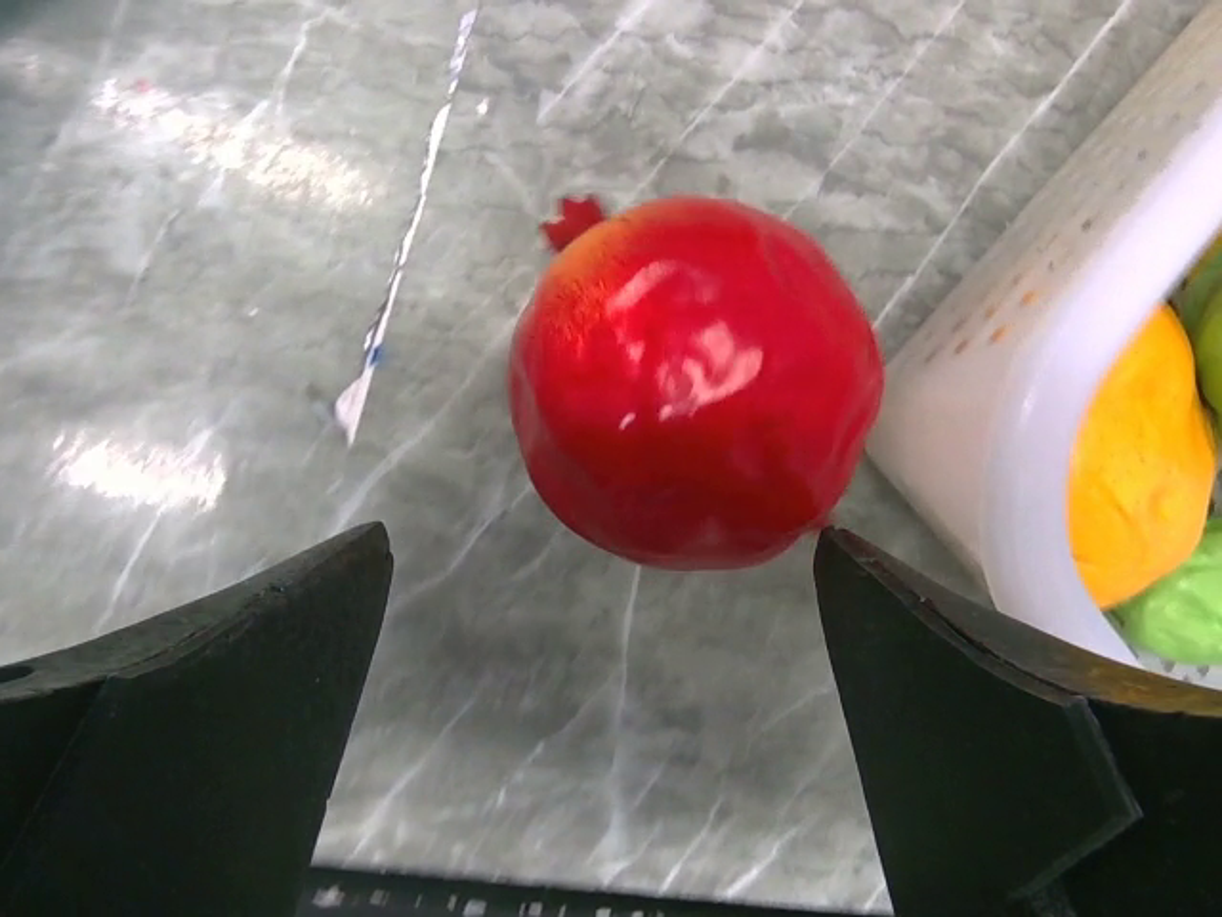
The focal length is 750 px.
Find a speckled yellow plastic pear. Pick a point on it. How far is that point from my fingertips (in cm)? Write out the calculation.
Where the fingertips would meet: at (598, 548), depth: about 14.9 cm
Speckled yellow plastic pear: at (1142, 469), depth: about 16.2 cm
Forward = object depth - fingertip depth = 16.2 - 14.9 = 1.3 cm
Right of the fingertips: about 11.8 cm
Down from the fingertips: about -1.5 cm
Total distance = sqrt(forward^2 + right^2 + down^2) = sqrt(1.3^2 + 11.8^2 + (-1.5)^2) = 12.0 cm
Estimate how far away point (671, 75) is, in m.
0.189
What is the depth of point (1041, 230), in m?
0.200
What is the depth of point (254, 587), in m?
0.108
